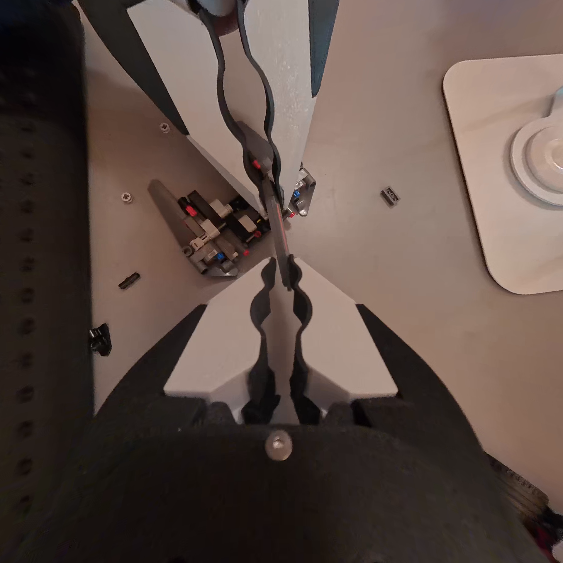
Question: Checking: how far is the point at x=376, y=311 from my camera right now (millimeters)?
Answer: 194

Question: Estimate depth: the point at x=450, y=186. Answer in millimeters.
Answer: 213

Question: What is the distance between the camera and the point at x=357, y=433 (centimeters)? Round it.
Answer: 5

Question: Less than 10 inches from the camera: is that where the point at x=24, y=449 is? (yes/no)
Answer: yes

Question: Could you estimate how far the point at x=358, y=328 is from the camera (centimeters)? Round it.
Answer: 8

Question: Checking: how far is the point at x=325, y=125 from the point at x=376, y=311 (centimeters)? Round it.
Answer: 17

